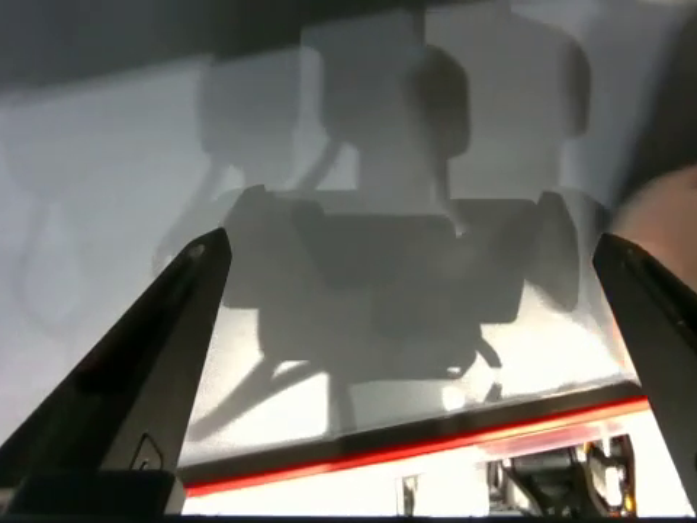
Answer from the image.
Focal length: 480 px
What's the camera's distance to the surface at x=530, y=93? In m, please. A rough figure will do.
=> 0.16
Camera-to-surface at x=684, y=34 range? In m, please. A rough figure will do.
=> 0.15
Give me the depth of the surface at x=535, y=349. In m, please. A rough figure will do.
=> 0.16
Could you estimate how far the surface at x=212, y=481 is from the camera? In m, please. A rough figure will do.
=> 0.17
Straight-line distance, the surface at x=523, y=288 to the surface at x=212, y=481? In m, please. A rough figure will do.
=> 0.13
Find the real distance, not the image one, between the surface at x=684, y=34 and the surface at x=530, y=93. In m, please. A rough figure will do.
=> 0.06
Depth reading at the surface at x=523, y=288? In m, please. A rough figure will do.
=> 0.16
